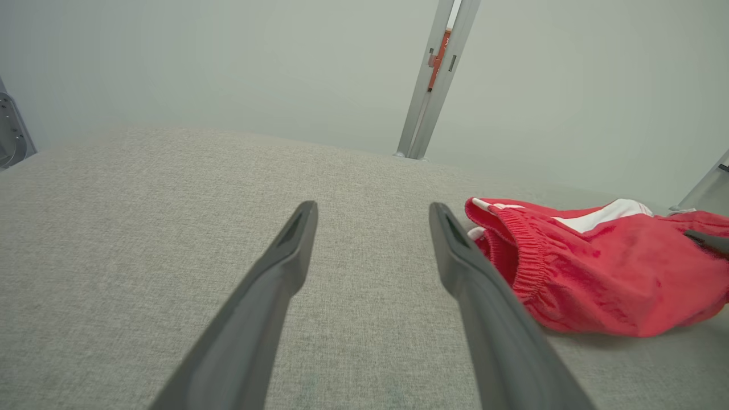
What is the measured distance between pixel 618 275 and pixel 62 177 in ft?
1.66

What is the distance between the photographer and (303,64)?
629mm

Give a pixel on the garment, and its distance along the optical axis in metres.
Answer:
[598, 279], 0.189 metres

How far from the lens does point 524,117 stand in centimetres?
71.0

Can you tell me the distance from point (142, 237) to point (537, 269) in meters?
0.30

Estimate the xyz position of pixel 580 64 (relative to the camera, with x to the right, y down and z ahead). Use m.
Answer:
(0.511, -0.308, 0.639)

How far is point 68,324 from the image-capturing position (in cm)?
15.4

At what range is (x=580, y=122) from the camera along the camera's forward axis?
720mm

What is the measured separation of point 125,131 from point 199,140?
10.0cm

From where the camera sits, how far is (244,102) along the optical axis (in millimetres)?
673

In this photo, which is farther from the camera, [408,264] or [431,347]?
[408,264]

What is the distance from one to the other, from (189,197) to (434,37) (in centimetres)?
58.9

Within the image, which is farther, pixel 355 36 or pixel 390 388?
pixel 355 36

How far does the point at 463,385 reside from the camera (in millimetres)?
172

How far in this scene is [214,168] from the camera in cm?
30.7

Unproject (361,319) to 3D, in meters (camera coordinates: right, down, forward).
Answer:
(-0.002, 0.088, 0.193)

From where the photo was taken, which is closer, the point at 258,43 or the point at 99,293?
the point at 99,293

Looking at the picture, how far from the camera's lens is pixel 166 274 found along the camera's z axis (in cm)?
19.1
